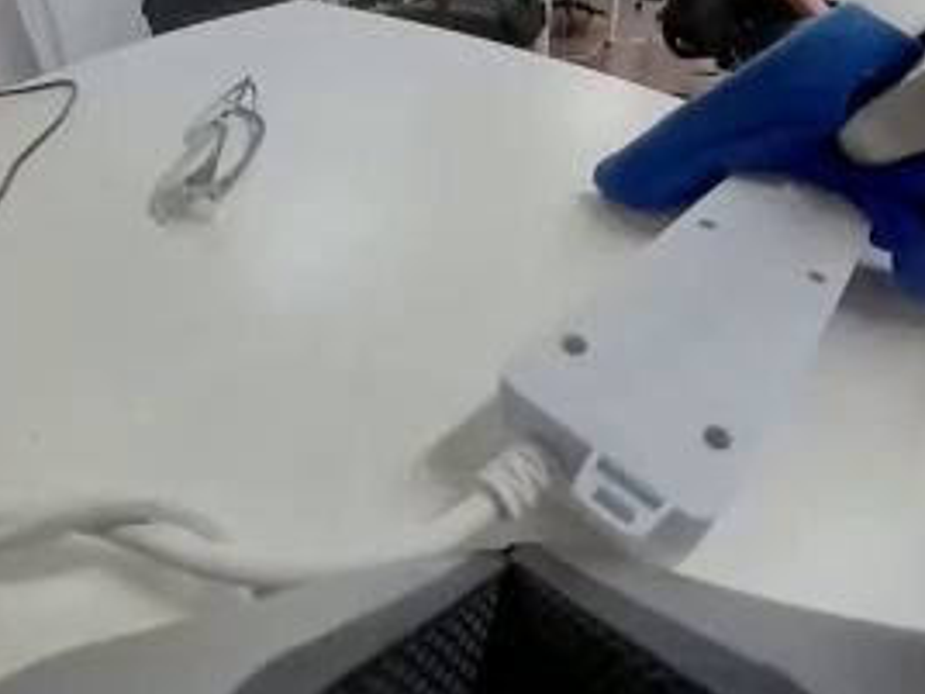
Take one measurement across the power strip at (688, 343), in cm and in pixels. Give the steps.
Physical size ≈ 5.8 cm
Endpoints: (609, 286), (788, 415)
Size in the image = √((788 - 609)² + (415 - 286)²) = 221 px
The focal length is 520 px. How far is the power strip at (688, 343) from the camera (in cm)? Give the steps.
Distance = focal length × physical size / size in the image = 520 × 5.8 / 221 = 13.6 cm
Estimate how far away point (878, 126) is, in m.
0.156
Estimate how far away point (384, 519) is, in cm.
11.8
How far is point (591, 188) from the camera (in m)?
0.237
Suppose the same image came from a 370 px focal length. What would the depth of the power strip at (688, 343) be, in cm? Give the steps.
Distance = focal length × physical size / size in the image = 370 × 5.8 / 221 = 9.7 cm
